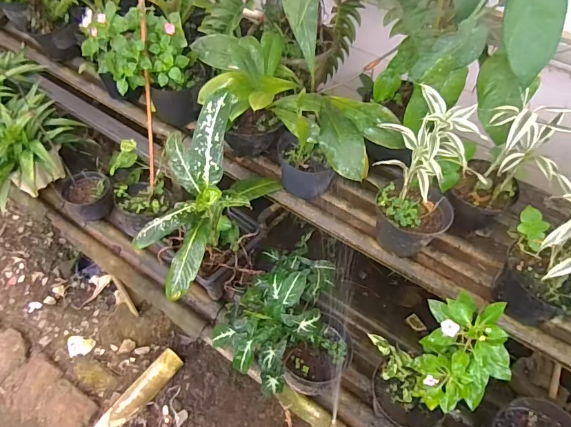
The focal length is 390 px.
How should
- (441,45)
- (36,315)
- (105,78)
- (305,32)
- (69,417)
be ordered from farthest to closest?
(36,315) → (69,417) → (105,78) → (305,32) → (441,45)

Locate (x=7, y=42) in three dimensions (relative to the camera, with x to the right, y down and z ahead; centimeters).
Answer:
(-108.1, -66.6, 153.0)

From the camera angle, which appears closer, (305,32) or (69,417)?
(305,32)

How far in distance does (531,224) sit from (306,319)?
527 mm

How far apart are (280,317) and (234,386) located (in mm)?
801

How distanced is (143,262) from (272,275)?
513mm

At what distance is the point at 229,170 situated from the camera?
1.17 metres

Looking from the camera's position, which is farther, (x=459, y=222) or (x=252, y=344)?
(x=459, y=222)

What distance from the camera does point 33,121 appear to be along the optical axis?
47.90 inches

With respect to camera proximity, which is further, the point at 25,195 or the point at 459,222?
the point at 25,195

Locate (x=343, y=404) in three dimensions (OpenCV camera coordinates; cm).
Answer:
(15.3, 50.2, 103.4)

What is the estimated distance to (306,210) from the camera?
108.3cm

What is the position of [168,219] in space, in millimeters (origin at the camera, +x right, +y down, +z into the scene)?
(-258, 13, 870)

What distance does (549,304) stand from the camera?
78.4 centimetres

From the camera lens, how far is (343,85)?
176.5 cm

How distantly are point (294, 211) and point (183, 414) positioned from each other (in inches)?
36.20

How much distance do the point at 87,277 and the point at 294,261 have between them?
110.9 cm

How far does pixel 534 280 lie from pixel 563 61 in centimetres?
58.1

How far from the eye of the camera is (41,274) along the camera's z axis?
1.73 metres

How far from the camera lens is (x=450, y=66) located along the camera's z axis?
2.512 ft

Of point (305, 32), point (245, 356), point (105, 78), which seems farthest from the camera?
point (105, 78)

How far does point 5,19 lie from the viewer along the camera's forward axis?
58.43 inches

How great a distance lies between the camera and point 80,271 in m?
1.75
